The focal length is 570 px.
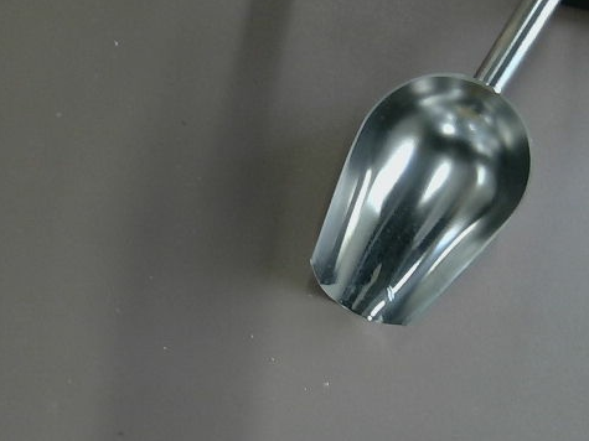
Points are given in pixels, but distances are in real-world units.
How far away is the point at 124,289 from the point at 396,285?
6.50 inches

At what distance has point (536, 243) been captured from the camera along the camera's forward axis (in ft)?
1.13

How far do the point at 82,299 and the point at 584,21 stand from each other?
1.163ft

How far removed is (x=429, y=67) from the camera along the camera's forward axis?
0.36 metres

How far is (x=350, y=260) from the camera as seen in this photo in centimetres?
33.3

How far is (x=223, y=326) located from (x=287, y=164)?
4.22 inches

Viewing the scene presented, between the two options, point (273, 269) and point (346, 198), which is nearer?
point (346, 198)

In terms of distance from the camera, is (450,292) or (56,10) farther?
(56,10)

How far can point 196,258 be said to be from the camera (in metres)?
0.35

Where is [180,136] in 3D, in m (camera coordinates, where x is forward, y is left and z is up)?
(0.360, 0.070, 0.052)

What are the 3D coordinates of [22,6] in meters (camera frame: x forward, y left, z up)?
(0.369, 0.169, 0.133)

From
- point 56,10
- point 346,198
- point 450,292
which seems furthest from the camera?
point 56,10

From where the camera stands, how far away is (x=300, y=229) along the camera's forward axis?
353mm

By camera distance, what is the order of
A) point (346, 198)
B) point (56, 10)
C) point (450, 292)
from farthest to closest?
1. point (56, 10)
2. point (450, 292)
3. point (346, 198)

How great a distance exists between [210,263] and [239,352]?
0.189ft

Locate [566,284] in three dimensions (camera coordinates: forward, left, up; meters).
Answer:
(0.343, -0.165, -0.039)

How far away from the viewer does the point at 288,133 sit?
0.36 meters

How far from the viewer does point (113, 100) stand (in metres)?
0.36

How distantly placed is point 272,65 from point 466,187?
0.14 metres

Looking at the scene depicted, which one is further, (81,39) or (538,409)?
(81,39)

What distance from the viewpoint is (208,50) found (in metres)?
0.36

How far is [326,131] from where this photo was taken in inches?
14.05

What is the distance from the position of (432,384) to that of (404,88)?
0.18m
